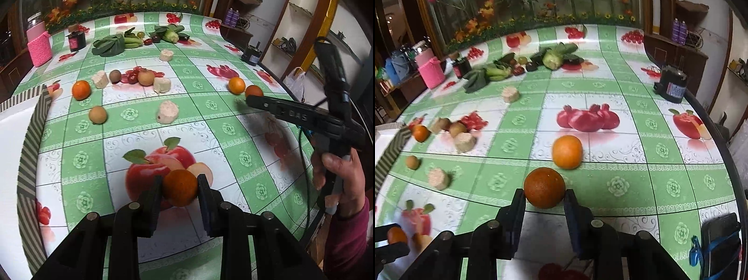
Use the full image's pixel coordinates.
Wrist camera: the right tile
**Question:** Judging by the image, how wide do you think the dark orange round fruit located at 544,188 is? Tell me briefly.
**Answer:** Somewhere near 31 mm.

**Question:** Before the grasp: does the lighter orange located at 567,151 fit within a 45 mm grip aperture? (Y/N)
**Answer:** Y

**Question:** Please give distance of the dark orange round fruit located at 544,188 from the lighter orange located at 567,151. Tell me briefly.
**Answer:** Straight line: 53 mm.

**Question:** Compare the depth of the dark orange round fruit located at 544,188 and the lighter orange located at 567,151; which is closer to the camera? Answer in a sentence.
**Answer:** The dark orange round fruit is closest.

